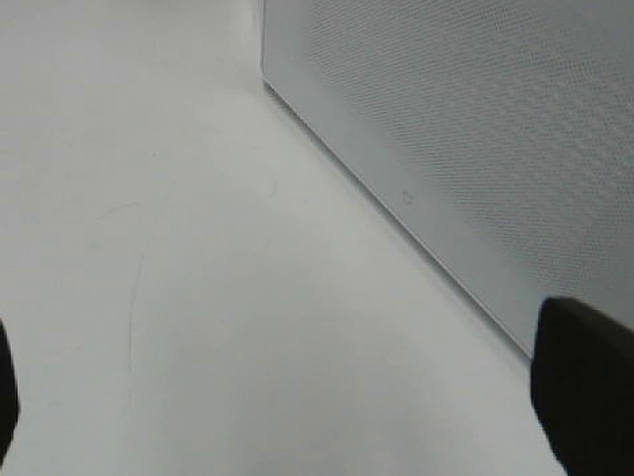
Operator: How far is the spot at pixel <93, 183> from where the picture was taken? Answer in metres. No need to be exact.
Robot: 0.46 m
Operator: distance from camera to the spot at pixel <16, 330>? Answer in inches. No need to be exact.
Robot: 15 in
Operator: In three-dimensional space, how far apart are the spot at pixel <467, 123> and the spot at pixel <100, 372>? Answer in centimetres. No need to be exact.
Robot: 25 cm
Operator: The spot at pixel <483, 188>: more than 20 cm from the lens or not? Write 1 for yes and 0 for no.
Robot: 1
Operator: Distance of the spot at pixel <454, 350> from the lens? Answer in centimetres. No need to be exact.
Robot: 41 cm
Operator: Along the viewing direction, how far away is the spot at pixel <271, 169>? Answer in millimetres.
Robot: 489 mm
